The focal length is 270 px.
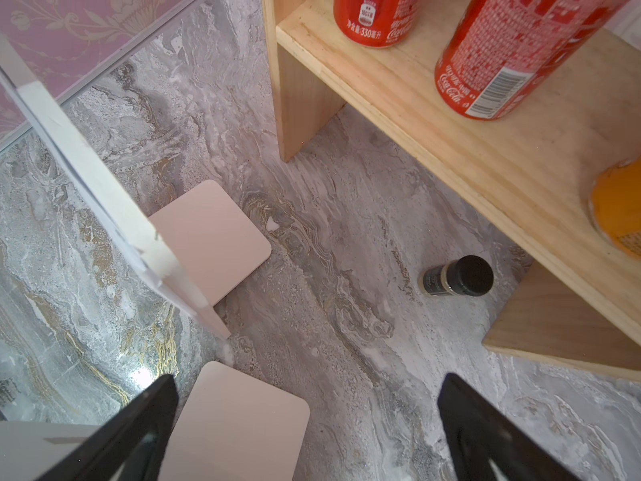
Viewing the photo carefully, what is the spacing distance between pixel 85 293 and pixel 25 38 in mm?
381

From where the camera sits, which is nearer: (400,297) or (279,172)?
(400,297)

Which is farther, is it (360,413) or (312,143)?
(312,143)

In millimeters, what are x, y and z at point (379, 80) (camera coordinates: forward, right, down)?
(212, 45, -116)

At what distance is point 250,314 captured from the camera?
368 mm

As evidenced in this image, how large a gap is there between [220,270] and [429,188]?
34.0 centimetres

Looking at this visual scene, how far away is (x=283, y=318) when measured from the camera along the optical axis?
0.371 meters

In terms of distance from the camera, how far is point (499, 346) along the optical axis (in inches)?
13.98

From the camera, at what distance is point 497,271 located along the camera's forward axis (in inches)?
16.39

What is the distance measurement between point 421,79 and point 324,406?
353 mm

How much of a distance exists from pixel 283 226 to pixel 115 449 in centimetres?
34.4

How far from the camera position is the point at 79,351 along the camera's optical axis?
0.336 metres

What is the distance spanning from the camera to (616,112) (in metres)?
0.223

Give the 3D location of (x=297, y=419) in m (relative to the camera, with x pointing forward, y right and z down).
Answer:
(0.337, -0.030, 0.207)

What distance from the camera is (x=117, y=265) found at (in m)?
0.364

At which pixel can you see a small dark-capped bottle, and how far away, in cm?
[456,277], 30.3 cm

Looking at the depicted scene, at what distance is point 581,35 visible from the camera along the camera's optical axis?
14.3 centimetres

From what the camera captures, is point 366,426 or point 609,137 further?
point 366,426
